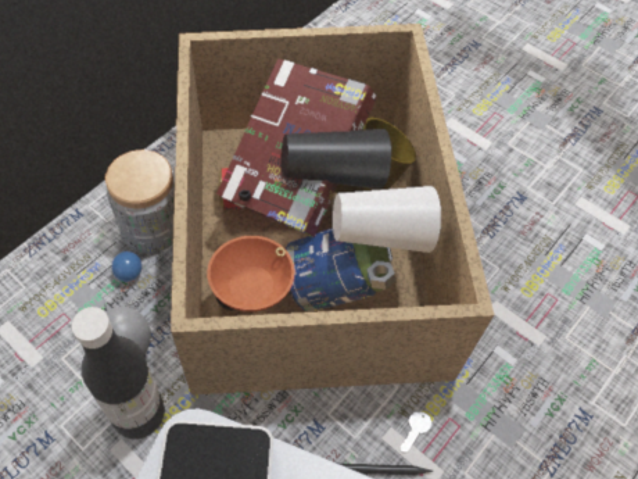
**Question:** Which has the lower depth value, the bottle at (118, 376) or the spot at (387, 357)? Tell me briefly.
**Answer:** That would be the bottle at (118, 376).

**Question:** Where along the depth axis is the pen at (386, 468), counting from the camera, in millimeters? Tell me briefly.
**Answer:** It's roughly 731 millimeters from the lens.

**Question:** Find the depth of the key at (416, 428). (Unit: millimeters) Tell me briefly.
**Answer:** About 761 millimeters.

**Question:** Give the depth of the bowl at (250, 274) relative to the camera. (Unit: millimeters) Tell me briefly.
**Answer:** Approximately 780 millimeters.

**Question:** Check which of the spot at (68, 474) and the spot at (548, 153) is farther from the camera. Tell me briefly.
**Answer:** I'd go with the spot at (548, 153).

